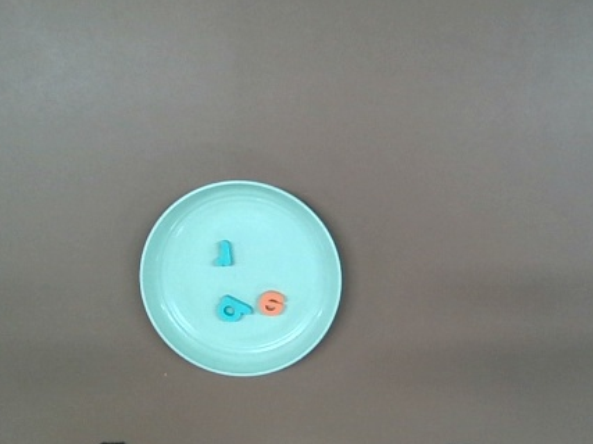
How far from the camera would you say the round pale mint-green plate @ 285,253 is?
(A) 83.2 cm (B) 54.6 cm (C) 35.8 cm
B
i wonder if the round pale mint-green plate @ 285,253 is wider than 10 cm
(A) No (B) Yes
B
